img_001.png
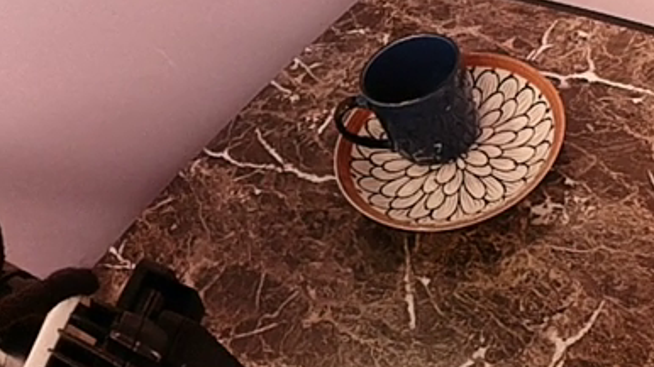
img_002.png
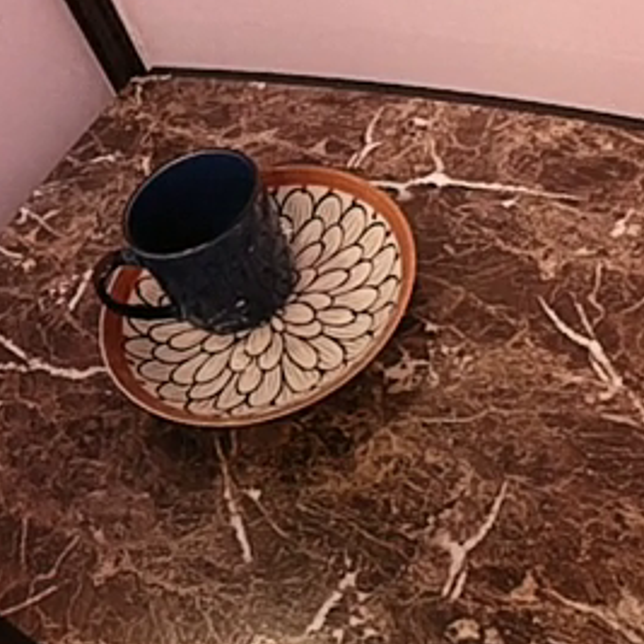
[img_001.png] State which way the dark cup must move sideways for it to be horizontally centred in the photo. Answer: left
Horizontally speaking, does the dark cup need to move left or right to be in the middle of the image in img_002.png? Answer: right
